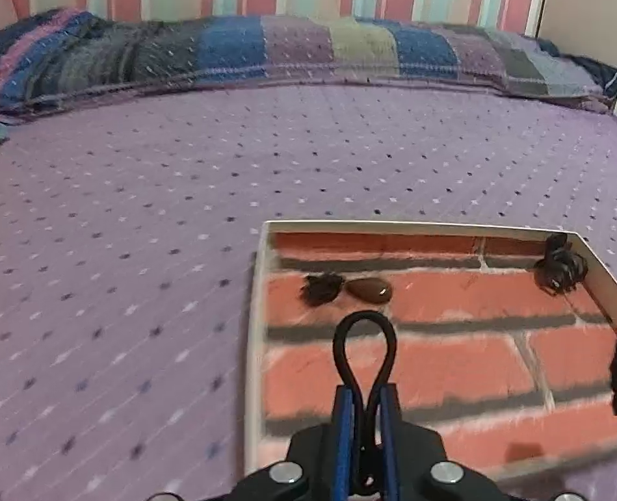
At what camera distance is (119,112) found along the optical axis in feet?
2.568

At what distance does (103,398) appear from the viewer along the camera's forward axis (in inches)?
9.71

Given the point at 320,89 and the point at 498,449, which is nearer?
the point at 498,449

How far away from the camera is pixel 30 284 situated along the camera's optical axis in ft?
1.124

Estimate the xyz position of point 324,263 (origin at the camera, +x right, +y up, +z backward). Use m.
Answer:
(0.014, -0.012, -0.362)

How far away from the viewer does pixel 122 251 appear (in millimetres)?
384

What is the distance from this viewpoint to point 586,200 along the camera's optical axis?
1.635ft

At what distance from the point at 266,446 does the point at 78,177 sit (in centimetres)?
50.1

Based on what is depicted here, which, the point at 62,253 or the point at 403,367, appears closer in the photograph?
the point at 403,367

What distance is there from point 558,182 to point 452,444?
0.495m

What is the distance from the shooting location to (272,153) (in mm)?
558

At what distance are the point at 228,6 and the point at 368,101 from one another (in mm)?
939

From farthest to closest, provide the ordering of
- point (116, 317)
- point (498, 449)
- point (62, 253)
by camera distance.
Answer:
point (62, 253) > point (116, 317) > point (498, 449)

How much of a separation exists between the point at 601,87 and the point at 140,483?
149.7 cm

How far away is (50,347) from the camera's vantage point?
0.919 feet

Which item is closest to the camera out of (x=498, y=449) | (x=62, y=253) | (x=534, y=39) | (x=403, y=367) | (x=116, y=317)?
(x=498, y=449)

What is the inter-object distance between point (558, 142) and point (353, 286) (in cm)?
65.3

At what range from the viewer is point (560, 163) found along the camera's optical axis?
60.2cm

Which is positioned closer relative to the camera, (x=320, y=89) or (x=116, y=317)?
(x=116, y=317)

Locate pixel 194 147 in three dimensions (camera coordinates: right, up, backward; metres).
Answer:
(-0.177, 0.159, -0.587)

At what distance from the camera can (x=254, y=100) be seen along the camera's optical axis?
791mm

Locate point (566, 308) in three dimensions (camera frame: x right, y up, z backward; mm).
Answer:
(242, -51, -319)

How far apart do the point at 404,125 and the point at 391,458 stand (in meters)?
0.696
